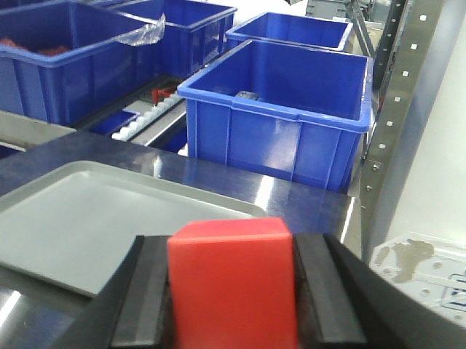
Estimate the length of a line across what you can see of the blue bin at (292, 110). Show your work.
True size ≈ 36.2 cm
Edge pixels: (181, 84), (368, 128)
Size in pixels = sqrt((368 - 181)^2 + (128 - 84)^2) = 192 px
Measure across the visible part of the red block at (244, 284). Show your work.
True size ≈ 3.3 cm
Edge pixels: (170, 288), (295, 282)
Size in pixels = sqrt((295 - 170)^2 + (288 - 282)^2) = 125 px
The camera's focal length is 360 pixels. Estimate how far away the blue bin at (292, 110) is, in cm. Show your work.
Distance from the camera = focal length * true size / size in pixels = 360 * 36.2 / 192 = 67.9 cm
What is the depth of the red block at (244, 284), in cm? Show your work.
Distance from the camera = focal length * true size / size in pixels = 360 * 3.3 / 125 = 9.5 cm
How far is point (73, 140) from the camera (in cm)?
74.6
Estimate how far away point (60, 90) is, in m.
0.808
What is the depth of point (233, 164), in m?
0.755
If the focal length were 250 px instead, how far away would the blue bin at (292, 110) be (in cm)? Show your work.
Distance from the camera = focal length * true size / size in pixels = 250 * 36.2 / 192 = 47.1 cm
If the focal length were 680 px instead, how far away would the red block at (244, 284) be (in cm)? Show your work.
Distance from the camera = focal length * true size / size in pixels = 680 * 3.3 / 125 = 18.0 cm
